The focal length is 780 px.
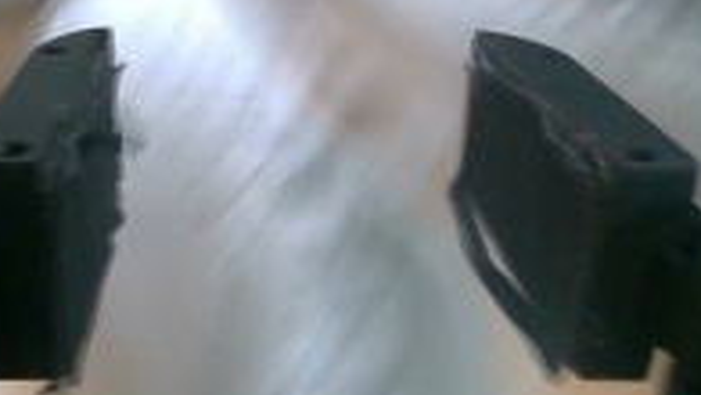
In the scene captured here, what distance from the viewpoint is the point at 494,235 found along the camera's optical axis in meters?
0.112

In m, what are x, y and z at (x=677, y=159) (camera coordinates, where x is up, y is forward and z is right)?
(0.004, 0.083, 0.032)

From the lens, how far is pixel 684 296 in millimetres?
84

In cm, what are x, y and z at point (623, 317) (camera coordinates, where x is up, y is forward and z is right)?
(-1.2, 8.9, 2.8)

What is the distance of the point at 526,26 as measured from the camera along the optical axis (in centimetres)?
37.7

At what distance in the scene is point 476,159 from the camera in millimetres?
120

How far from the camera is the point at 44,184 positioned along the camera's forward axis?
0.246 ft

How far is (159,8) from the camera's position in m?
0.264

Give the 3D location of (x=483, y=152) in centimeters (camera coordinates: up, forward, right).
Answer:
(0.7, 11.5, 1.8)

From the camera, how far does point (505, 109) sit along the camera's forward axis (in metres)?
0.104

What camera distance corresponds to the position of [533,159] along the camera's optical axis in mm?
98

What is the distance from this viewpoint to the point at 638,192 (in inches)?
3.26
